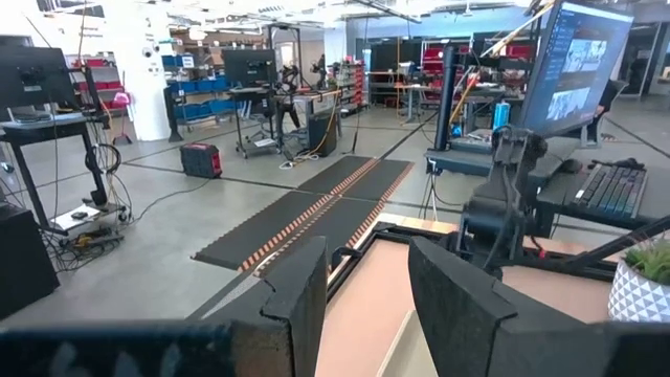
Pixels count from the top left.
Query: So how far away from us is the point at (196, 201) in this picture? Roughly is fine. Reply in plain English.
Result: The camera is separated from the point at (196, 201) by 389 centimeters.
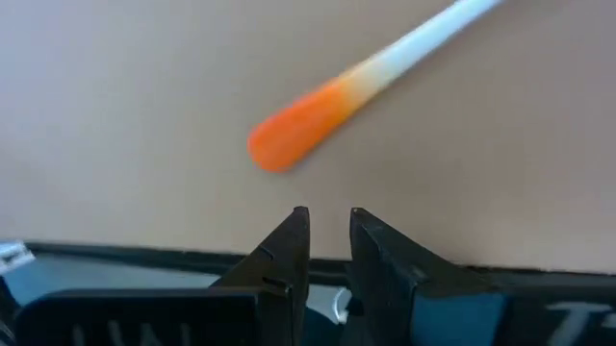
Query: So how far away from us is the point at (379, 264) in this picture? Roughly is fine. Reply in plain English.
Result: The camera is separated from the point at (379, 264) by 8 centimeters.
